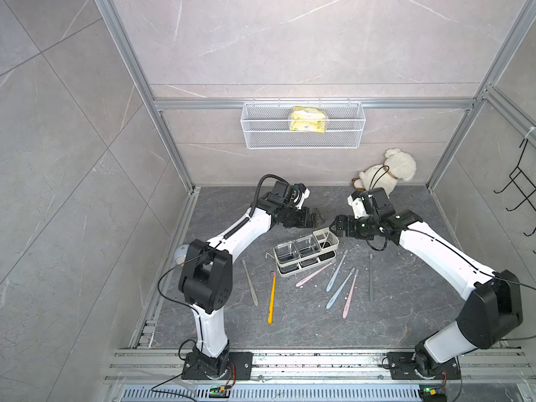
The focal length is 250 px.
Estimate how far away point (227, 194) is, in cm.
120.5
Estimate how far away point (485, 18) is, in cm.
75.3
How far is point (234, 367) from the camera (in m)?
0.744
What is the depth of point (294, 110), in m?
0.896
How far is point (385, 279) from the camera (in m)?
0.933
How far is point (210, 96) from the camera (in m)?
0.931
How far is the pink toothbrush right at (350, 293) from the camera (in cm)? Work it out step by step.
Physical size ~ 17.8 cm
Opposite edges: (343, 317), (357, 269)
Size in the image = sqrt((357 - 343)**2 + (317 - 269)**2) = 50 px
Depth = focal length * physical size / size in the image = 250 * 17.8 / 50 = 89.0 cm
